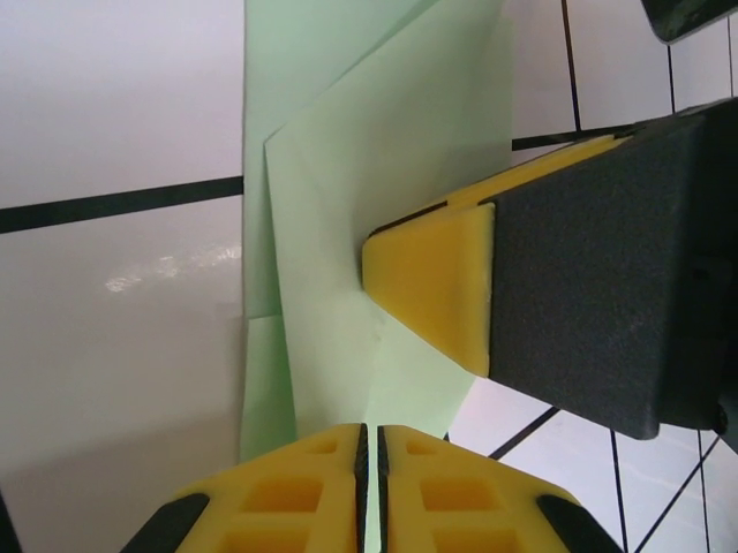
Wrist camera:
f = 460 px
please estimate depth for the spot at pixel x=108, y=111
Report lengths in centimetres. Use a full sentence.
In camera coordinates, the spot at pixel x=108, y=111 has a depth of 8.3 cm.
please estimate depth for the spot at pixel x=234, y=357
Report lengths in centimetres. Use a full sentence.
In camera coordinates, the spot at pixel x=234, y=357 has a depth of 9.9 cm.
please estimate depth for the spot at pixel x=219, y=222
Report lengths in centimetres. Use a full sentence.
In camera coordinates, the spot at pixel x=219, y=222 has a depth of 9.6 cm.
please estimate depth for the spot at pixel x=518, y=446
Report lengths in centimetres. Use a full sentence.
In camera coordinates, the spot at pixel x=518, y=446 has a depth of 16.0 cm.
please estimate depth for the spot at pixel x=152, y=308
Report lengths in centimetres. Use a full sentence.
In camera coordinates, the spot at pixel x=152, y=308 has a depth of 8.8 cm.
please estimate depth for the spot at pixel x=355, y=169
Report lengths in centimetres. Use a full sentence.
In camera coordinates, the spot at pixel x=355, y=169 has a depth of 11.6 cm.
